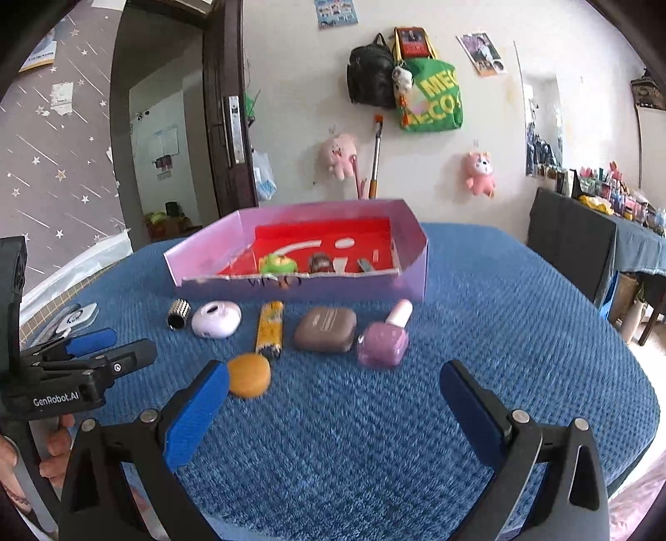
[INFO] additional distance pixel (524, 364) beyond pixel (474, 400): 8 centimetres.
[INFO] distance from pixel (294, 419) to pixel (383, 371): 7 centimetres.
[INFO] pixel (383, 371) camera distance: 18 centimetres.
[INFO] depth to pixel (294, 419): 15 centimetres.
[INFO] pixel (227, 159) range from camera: 69 centimetres.
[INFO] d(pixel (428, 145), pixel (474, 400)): 132 centimetres.
